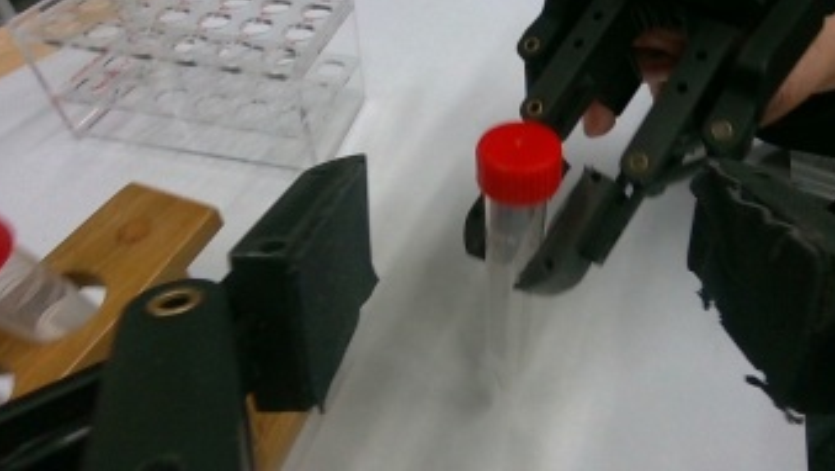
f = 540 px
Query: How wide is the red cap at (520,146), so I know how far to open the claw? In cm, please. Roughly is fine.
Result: 2
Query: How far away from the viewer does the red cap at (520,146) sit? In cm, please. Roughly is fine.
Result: 13
